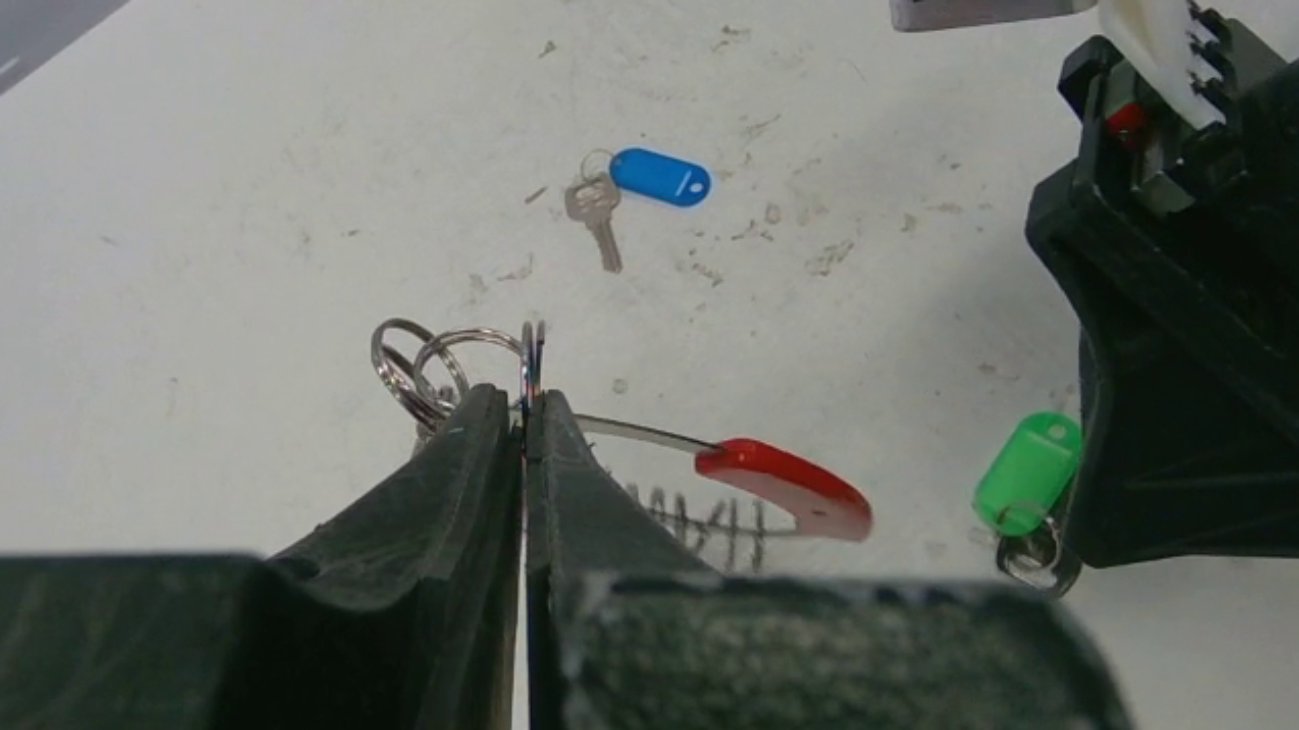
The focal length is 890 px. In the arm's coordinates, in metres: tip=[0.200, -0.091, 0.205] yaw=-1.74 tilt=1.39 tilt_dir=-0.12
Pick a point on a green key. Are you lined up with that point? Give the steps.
Green key: at (1034, 467)
Going straight down, the gripper lands at: (695, 605)
Error right in the image ≈ 0.120 m
Error up in the image ≈ 0.040 m
Image right, in the arm's axes = (cos(yaw), sin(yaw)) = (cos(-1.74), sin(-1.74)) = (-0.168, -0.986)
Image up, in the arm's axes = (-sin(yaw), cos(yaw)) = (0.986, -0.168)
Move = error right · image right + error up · image up = 0.120 · (-0.168, -0.986) + 0.040 · (0.986, -0.168) = (0.019, -0.125) m
Target = tip + move = (0.200, -0.091) + (0.019, -0.125) = (0.219, -0.216) m
Length of the move = √(0.019² + (-0.125)²) = 0.126 m
Lined up (within 0.02 m)? 0.126 ≥ 0.02, so no
